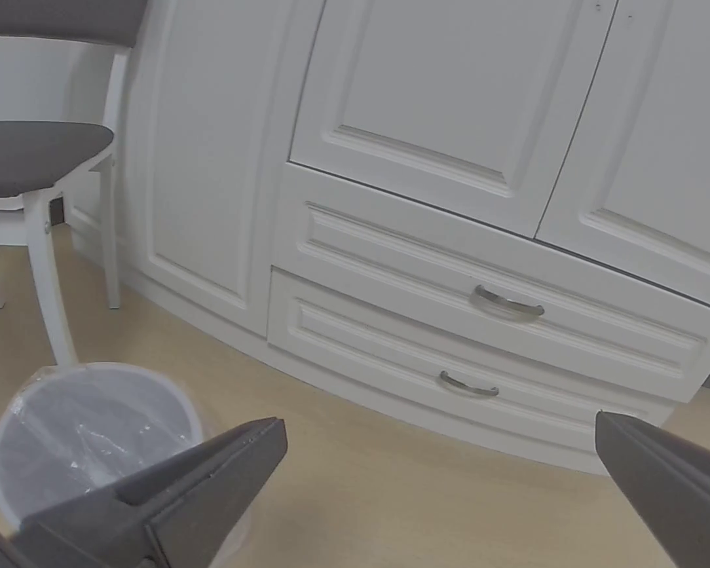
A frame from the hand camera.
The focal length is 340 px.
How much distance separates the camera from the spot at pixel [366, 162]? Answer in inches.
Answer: 19.0in
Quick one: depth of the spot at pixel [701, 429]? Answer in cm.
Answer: 67.0cm
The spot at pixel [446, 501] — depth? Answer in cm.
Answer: 53.1cm
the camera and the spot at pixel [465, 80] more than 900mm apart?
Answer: nope
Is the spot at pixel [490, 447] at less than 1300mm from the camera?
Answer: yep
